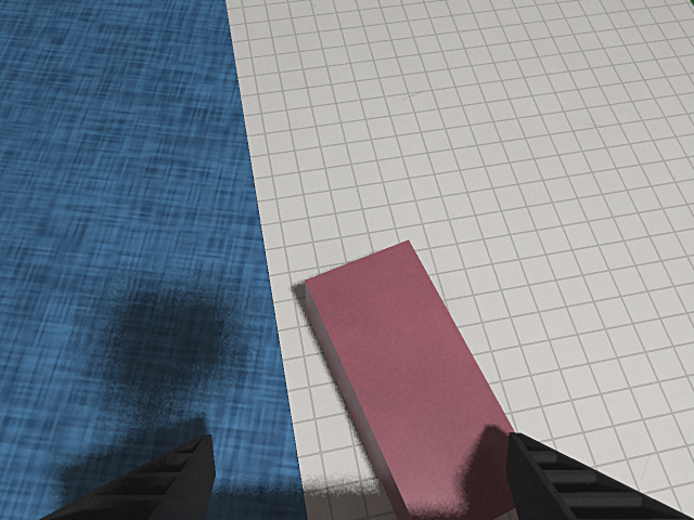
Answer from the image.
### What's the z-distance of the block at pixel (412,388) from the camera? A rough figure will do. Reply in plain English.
6 inches or so.

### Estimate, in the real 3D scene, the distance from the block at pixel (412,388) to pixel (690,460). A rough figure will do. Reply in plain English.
4 inches

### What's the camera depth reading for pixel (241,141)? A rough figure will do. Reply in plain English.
Estimated at 10 inches.

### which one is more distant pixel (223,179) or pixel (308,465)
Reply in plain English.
That's pixel (223,179).

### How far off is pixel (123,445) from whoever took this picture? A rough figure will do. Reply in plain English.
Maybe 7 inches.

